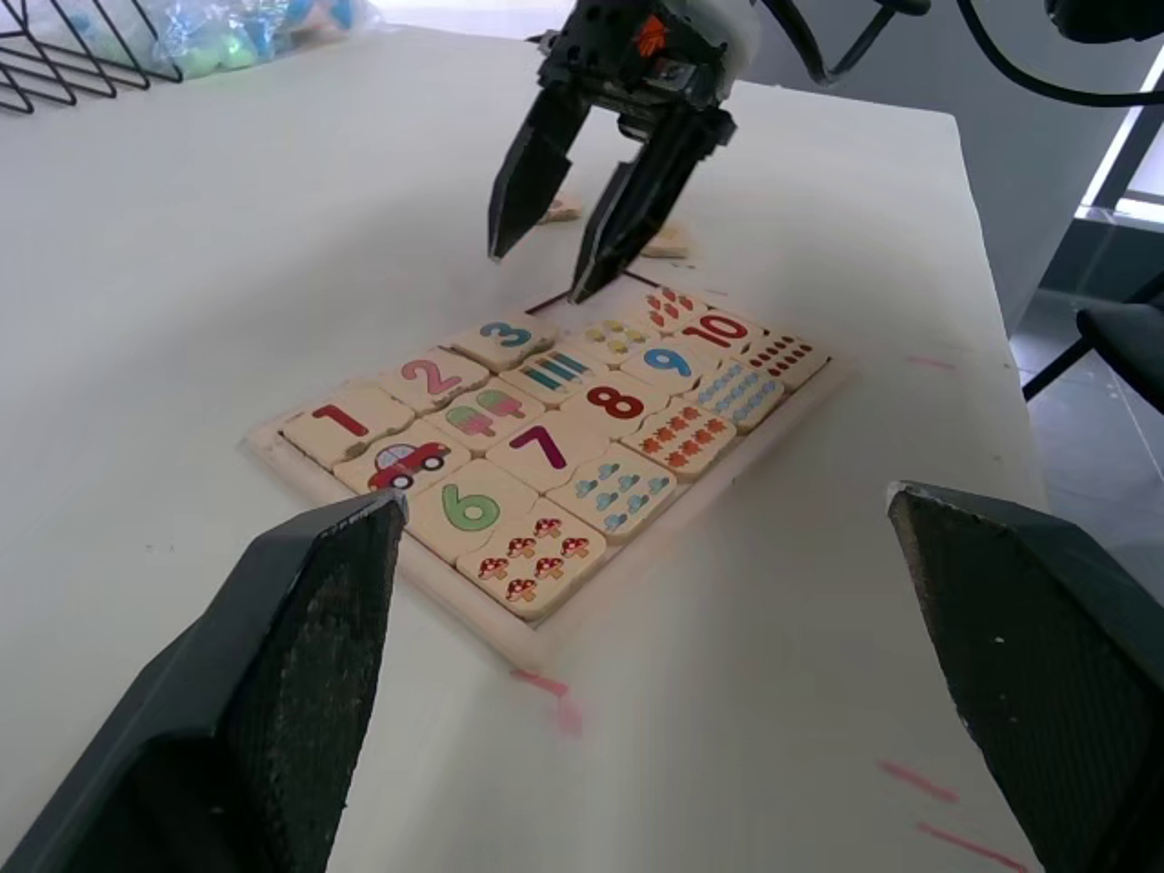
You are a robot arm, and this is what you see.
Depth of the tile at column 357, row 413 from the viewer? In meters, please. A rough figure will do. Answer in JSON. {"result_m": 0.24}
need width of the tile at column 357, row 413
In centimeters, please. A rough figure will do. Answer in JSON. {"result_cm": 4}
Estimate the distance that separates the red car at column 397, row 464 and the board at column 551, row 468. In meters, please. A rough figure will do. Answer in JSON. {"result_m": 0.05}
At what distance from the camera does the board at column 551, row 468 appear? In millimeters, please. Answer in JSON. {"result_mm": 229}
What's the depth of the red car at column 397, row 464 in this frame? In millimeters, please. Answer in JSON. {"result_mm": 225}
